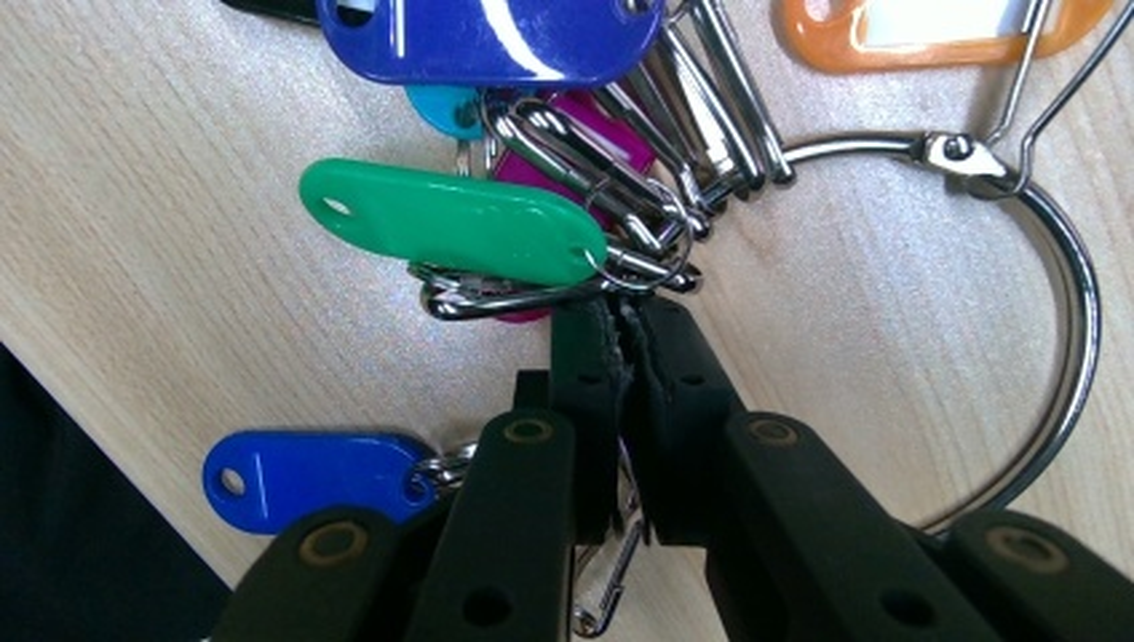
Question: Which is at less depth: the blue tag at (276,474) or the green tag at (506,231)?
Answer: the green tag

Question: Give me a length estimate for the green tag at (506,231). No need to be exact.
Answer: 0.05 m

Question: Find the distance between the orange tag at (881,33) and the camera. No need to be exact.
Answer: 0.09 m

